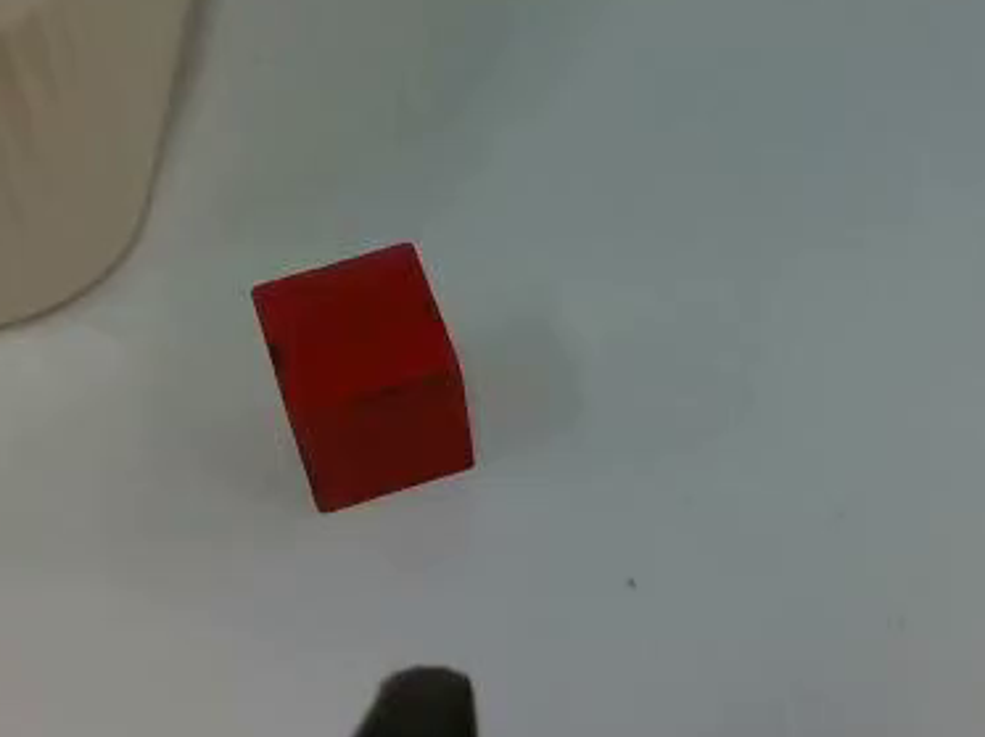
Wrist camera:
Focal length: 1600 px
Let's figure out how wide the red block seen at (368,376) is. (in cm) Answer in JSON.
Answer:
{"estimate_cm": 4.9}
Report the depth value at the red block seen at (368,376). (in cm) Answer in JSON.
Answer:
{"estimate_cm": 43.8}
